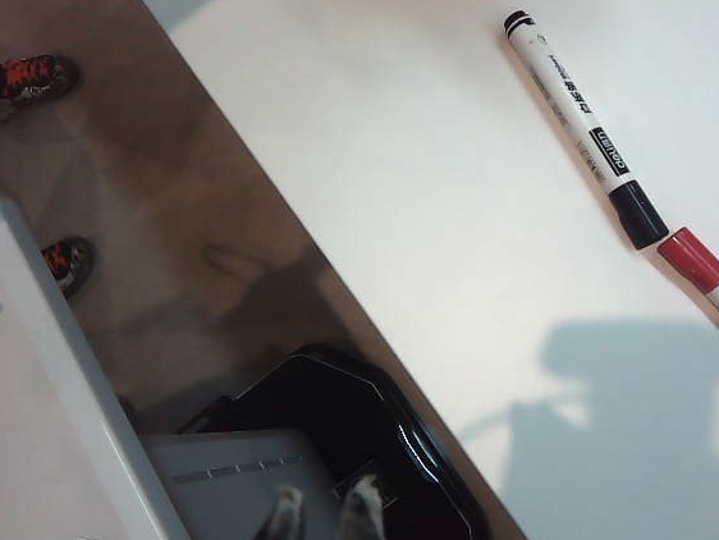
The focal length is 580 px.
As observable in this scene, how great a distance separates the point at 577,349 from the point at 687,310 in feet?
0.180

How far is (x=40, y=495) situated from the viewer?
40.1 centimetres

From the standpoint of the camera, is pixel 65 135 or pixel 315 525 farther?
pixel 65 135

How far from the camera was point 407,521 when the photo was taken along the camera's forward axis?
949 millimetres

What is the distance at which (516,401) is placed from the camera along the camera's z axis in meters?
0.298

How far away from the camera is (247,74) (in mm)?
381

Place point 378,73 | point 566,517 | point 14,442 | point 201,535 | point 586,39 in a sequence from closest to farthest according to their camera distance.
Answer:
point 566,517, point 586,39, point 378,73, point 14,442, point 201,535

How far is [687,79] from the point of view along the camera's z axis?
0.294 m

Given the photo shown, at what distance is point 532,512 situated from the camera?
0.288 metres

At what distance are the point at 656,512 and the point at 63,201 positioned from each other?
153.8 cm

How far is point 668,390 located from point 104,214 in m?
1.415

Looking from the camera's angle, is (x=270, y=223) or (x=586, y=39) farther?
(x=270, y=223)

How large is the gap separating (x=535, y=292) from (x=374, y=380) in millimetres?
766

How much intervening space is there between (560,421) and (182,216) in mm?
1215

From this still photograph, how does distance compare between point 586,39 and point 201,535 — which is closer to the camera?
point 586,39

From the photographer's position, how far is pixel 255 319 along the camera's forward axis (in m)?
1.268

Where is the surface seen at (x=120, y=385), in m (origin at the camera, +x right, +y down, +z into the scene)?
(-0.543, 0.264, 1.355)

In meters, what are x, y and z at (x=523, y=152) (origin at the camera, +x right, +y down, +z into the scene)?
(0.090, -0.064, 0.315)

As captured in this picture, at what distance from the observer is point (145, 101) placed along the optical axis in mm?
1458

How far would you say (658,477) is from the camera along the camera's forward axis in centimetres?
27.2

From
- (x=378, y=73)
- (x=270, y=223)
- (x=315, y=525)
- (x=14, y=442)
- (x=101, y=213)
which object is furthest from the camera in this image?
(x=101, y=213)

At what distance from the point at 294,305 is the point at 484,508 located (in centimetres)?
54.3

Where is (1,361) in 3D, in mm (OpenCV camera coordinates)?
(-254, 65, 426)
